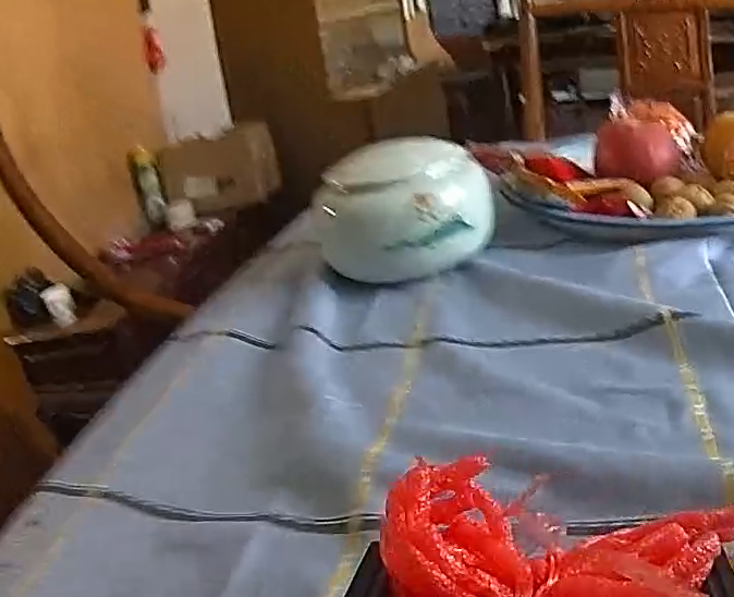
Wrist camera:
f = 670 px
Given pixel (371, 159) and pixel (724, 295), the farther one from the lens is pixel (371, 159).
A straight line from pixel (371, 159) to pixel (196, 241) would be 5.5 feet long.
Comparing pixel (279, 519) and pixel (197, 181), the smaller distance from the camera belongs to pixel (279, 519).
